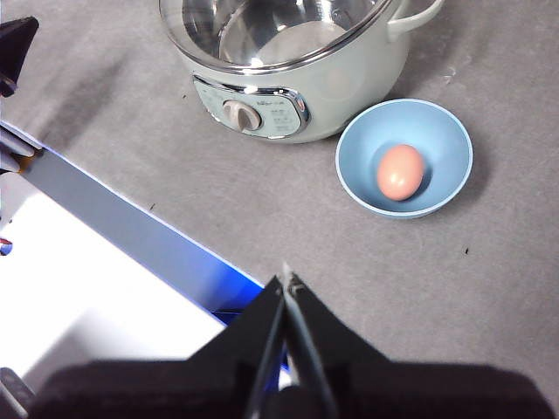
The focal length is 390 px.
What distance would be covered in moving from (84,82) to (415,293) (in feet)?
1.745

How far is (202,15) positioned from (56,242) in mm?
320

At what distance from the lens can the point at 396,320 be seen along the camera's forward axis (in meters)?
0.362

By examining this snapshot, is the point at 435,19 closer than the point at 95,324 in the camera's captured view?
No

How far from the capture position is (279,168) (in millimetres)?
449

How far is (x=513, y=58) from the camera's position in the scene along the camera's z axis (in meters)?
0.433

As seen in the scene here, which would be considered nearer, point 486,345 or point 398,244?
point 486,345

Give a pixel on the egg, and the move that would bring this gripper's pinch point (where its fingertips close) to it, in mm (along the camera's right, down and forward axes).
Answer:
[400, 172], offset (108, -60, 240)

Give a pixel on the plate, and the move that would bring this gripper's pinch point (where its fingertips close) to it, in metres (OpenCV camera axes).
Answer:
(445,140), offset (0.153, -0.091, 0.249)

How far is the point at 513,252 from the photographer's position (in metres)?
0.361

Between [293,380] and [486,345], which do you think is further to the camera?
[486,345]

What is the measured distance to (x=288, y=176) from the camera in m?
0.443

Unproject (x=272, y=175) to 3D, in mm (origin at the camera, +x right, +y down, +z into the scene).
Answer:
(-16, -37, 448)

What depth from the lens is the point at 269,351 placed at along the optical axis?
91 mm

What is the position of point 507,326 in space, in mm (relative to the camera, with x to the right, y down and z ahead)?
(189, 102, 340)

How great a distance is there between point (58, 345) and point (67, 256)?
102mm

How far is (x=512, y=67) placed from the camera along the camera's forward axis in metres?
0.429

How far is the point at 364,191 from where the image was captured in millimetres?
396

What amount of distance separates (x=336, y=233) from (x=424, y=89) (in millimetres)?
194
